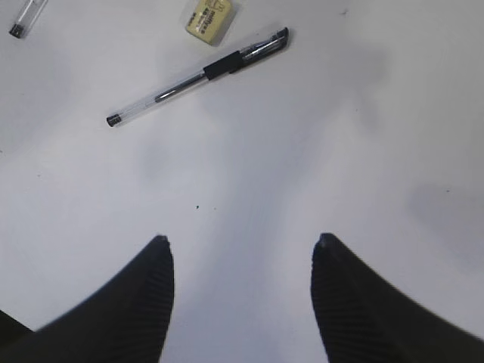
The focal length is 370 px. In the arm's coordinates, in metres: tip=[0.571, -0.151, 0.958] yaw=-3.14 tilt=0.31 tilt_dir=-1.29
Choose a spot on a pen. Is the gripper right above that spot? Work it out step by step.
Pen: pixel (255, 52)
Going straight down, the gripper lands at: (254, 173)
Error right in the picture ≈ 0.001 m
Error up in the picture ≈ 0.090 m
Picture right, in the arm's axes = (cos(yaw), sin(yaw)) = (cos(-3.14), sin(-3.14)) = (-1.000, -0.002)
Picture up, in the arm's axes = (-sin(yaw), cos(yaw)) = (0.002, -1.000)
Move = error right · picture right + error up · picture up = 0.001 · (-1.000, -0.002) + 0.090 · (0.002, -1.000) = (-0.001, -0.090) m
Goal = tip + move = (0.571, -0.151) + (-0.001, -0.090) = (0.570, -0.241) m
Distance to move = √((-0.001)² + (-0.090)²) = 0.090 m
Lined up (within 0.02 m)? 0.090 ≥ 0.02, so no
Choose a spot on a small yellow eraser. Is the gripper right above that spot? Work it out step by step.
Small yellow eraser: pixel (209, 17)
Going straight down, the gripper lands at: (254, 173)
Error right in the picture ≈ -0.033 m
Error up in the picture ≈ 0.115 m
Picture right, in the arm's axes = (cos(yaw), sin(yaw)) = (cos(-3.14), sin(-3.14)) = (-1.000, -0.002)
Picture up, in the arm's axes = (-sin(yaw), cos(yaw)) = (0.002, -1.000)
Move = error right · picture right + error up · picture up = -0.033 · (-1.000, -0.002) + 0.115 · (0.002, -1.000) = (0.033, -0.115) m
Goal = tip + move = (0.571, -0.151) + (0.033, -0.115) = (0.604, -0.266) m
Distance to move = √(0.033² + (-0.115)²) = 0.120 m
Lined up (within 0.02 m)? 0.120 ≥ 0.02, so no
